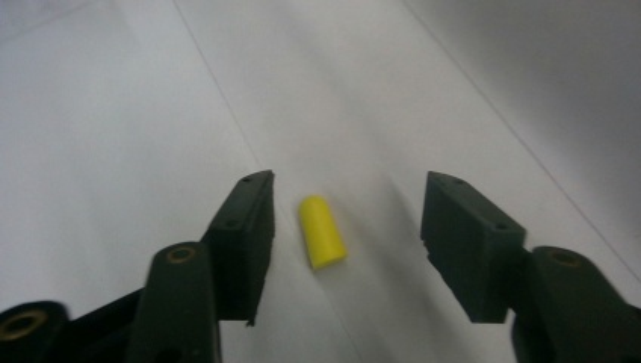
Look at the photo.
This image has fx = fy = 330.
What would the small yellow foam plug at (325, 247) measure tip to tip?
approximately 2.4 cm
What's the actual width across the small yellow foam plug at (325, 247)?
approximately 1.0 cm
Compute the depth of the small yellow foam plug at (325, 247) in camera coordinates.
approximately 10.6 cm
